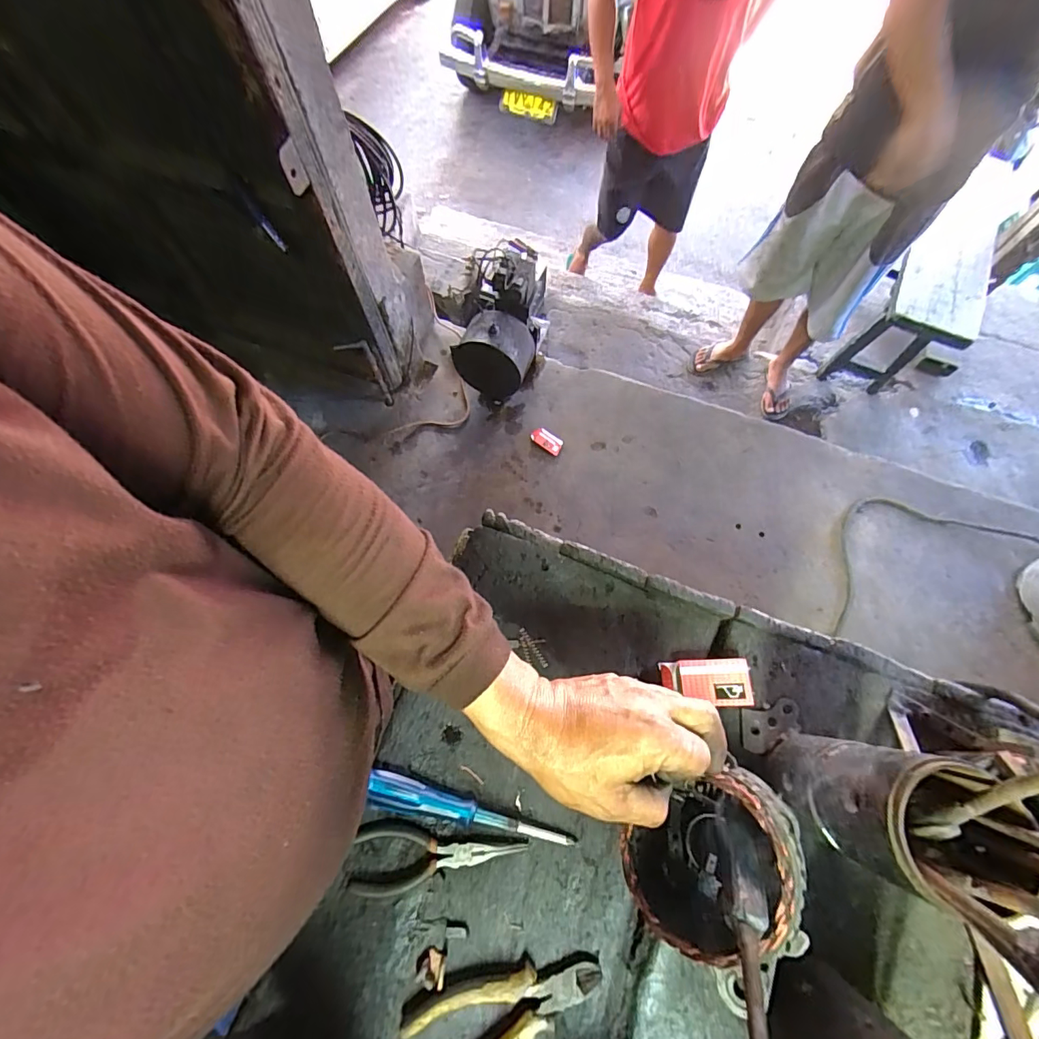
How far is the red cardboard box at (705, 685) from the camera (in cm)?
45.5
